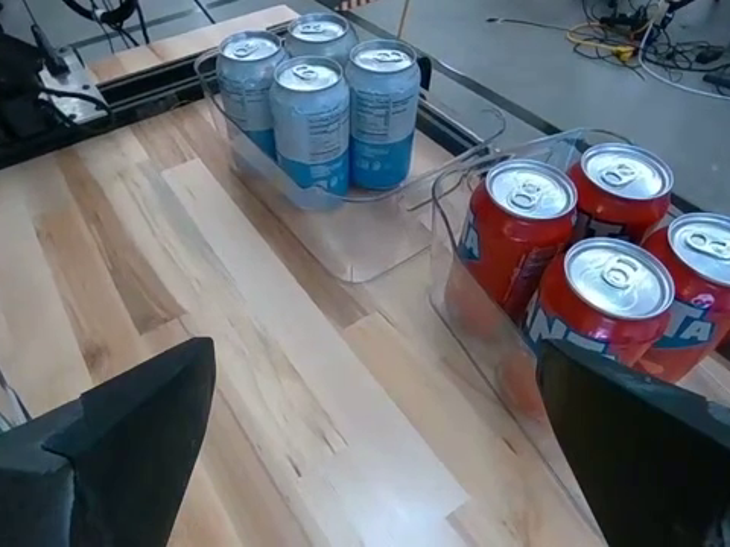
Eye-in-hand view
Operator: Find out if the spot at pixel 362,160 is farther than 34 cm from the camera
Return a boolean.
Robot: True
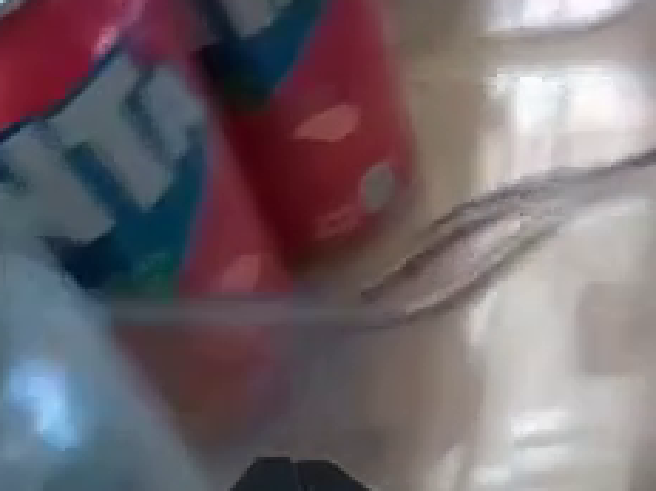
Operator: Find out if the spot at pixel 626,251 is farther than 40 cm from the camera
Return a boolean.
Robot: False
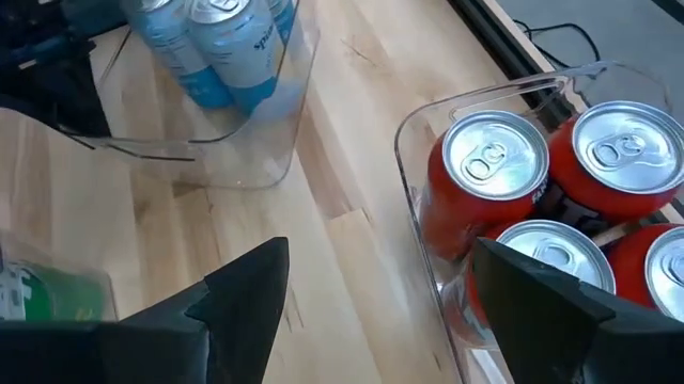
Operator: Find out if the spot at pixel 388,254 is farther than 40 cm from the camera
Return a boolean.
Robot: False
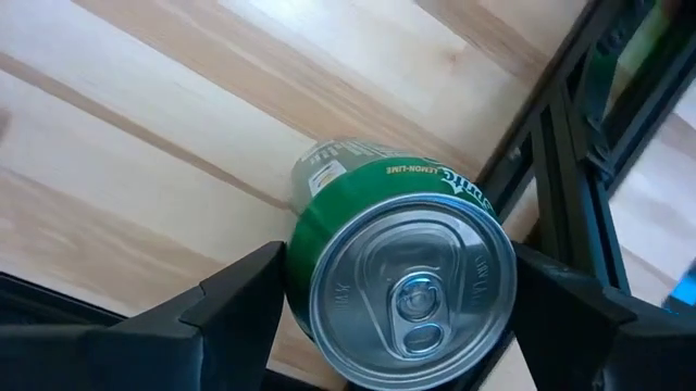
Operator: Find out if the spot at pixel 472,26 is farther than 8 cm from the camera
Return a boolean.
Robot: True
